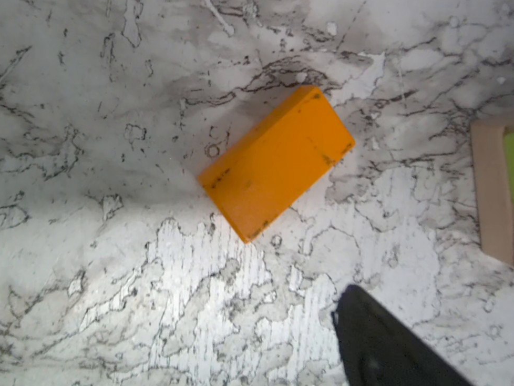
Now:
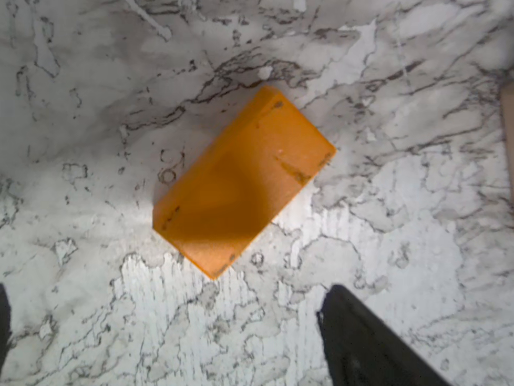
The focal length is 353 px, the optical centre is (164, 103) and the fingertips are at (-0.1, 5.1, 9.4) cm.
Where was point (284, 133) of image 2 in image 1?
[318, 120]
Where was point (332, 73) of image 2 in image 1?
[350, 88]
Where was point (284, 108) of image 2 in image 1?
[320, 100]
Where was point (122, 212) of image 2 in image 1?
[168, 177]
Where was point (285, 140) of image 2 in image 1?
[318, 127]
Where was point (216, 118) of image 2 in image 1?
[259, 107]
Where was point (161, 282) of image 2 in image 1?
[190, 251]
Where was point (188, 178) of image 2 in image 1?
[231, 153]
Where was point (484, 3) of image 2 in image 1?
[459, 56]
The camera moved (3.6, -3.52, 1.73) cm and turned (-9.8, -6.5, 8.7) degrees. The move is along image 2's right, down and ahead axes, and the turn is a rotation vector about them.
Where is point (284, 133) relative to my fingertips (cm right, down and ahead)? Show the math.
Match in image 1: (318, 120)
Lens distortion: small
With the camera's turn undone = (318, 120) rotated by (9.8, 6.5, -8.7) degrees = (367, 30)
Disparity in y = 30 - 133 = -103 px
Pixels from centre = 30 - 103 = -73 px
Depth = (focal length × move down - pixels from centre × move ahead) / disparity = (353 × (-3.52) - (-73) × 1.73) / (-103) = (-1242.56 - (-126.29)) / (-103) = -1116.27 / (-103) = 10.8 cm
Right of the camera = (x - centre x) × depth / focal length = (284 - 164) × 10.8 / 353 = 3.7 cm
Down from the camera = (y - centre y) × depth / focal length = (133 - 103) × 10.8 / 353 = 0.9 cm
Offset = (right, down, depth) - fingertips = (3.7, 0.9, 10.8) - (-0.1, 5.1, 9.4) = (3.8, -4.2, 1.4) cm
Is that point where the fingertips would close? no
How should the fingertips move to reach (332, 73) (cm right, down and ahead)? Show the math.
Match in image 1: (350, 88)
Lens distortion: small
With the camera's turn undone = (350, 88) rotated by (9.8, 6.5, -8.7) degrees = (402, -11)
Disparity in y = -11 - 73 = -84 px
Pixels from centre = -11 - 103 = -114 px
Depth = (focal length × move down - pixels from centre × move ahead) / disparity = (353 × (-3.52) - (-114) × 1.73) / (-84) = (-1242.56 - (-197.22)) / (-84) = -1045.34 / (-84) = 12.4 cm
Right of the camera = (x - centre x) × depth / focal length = (332 - 164) × 12.4 / 353 = 5.9 cm
Down from the camera = (y - centre y) × depth / focal length = (73 - 103) × 12.4 / 353 = -1.1 cm
Offset = (right, down, depth) - fingertips = (5.9, -1.1, 12.4) - (-0.1, 5.1, 9.4) = (6.0, -6.2, 3.0) cm
Is that point where the fingertips would close? no
